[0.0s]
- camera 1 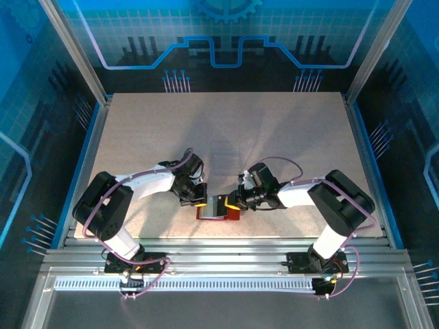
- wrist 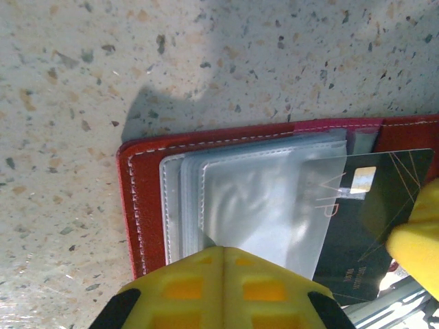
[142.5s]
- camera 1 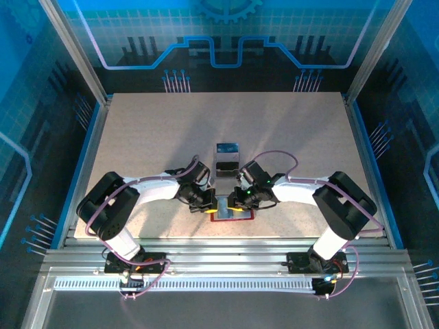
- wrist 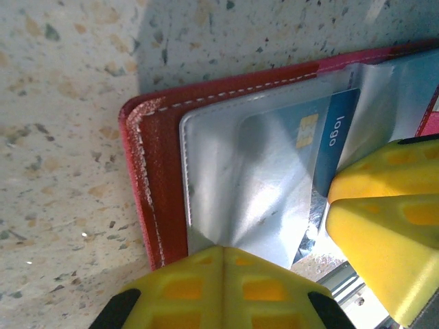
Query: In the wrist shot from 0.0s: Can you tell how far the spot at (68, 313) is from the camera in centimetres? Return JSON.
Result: {"answer_cm": 9}
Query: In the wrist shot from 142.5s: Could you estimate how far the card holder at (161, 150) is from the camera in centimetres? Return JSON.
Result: {"answer_cm": 6}
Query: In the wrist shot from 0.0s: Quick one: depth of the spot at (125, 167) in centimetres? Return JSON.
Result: {"answer_cm": 7}
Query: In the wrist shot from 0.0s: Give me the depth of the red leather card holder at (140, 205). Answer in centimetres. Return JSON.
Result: {"answer_cm": 8}
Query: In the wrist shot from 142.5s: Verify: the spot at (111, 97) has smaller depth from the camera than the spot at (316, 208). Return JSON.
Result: {"answer": true}
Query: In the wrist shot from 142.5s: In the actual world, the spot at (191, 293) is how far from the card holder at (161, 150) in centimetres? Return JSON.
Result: {"answer_cm": 4}
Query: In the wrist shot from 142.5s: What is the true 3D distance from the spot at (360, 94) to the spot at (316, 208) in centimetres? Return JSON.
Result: {"answer_cm": 5}
